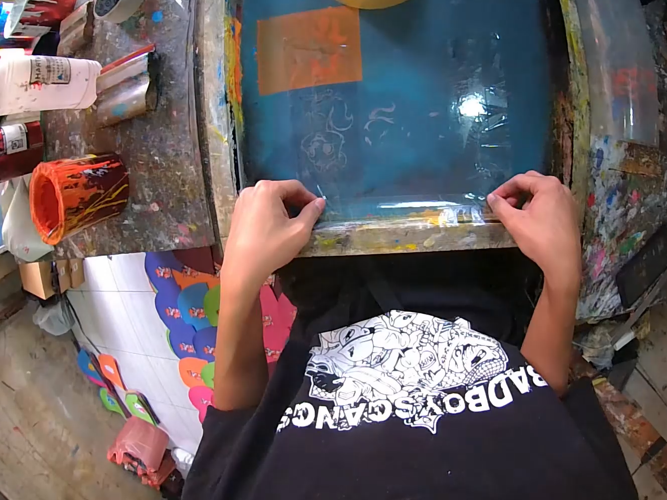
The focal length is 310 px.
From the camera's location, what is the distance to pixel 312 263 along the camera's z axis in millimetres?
437

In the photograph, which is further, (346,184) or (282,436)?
(346,184)

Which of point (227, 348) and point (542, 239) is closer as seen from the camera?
point (542, 239)

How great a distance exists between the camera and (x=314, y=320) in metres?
0.439

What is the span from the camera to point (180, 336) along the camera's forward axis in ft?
4.096

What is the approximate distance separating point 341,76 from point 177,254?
1.061 metres

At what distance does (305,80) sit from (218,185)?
0.159 m

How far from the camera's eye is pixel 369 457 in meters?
0.200

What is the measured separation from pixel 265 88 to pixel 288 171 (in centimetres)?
10.9

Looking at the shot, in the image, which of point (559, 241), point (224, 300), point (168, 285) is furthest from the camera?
point (168, 285)

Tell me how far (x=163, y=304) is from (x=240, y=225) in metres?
1.154

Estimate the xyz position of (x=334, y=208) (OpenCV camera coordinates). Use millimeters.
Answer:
(1, -49, 366)

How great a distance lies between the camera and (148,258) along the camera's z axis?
3.680 ft

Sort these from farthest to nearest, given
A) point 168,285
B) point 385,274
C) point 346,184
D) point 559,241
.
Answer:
1. point 168,285
2. point 385,274
3. point 346,184
4. point 559,241

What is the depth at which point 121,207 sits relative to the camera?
1.330 ft

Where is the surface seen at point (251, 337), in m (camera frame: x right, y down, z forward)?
(-0.092, 0.097, 0.326)

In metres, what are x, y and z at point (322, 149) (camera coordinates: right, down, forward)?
(-0.014, -0.117, 0.349)

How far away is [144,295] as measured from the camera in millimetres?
1201

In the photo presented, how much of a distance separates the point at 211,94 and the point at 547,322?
17.93 inches

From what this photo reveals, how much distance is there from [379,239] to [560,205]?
0.199m

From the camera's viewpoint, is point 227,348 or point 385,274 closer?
point 227,348

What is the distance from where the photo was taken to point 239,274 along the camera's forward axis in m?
0.283

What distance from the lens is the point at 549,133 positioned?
0.296m
